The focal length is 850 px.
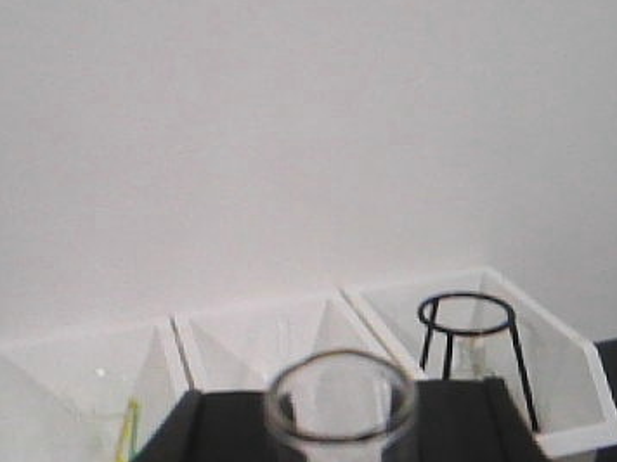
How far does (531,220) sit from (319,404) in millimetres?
776

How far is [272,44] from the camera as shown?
0.720 metres

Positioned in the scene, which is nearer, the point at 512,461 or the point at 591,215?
the point at 512,461

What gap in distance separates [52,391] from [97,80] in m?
0.271

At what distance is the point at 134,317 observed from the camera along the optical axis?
765 millimetres

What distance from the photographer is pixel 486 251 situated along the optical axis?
84.6 centimetres

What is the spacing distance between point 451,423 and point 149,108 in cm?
63.5

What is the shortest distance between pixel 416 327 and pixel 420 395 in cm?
68.5

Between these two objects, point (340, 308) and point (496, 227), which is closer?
point (340, 308)

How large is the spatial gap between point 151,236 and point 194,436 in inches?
25.62

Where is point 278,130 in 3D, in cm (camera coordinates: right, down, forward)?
(-2.6, -8.7, 74.5)

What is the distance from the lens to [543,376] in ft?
2.393

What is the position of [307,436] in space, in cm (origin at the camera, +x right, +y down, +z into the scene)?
(0.0, 2.5, 10.2)

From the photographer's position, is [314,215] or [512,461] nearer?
[512,461]

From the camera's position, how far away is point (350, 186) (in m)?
0.781

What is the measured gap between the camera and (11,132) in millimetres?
684

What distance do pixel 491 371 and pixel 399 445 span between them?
671mm

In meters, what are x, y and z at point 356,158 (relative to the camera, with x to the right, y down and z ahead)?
(0.043, -0.066, 0.774)

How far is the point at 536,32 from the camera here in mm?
784

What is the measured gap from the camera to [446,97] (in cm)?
78.0

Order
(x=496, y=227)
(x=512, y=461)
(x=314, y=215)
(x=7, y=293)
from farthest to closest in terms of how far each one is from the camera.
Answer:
(x=496, y=227) → (x=314, y=215) → (x=7, y=293) → (x=512, y=461)

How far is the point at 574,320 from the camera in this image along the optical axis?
35.61 inches

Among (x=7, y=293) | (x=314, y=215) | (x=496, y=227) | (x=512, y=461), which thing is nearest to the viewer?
(x=512, y=461)
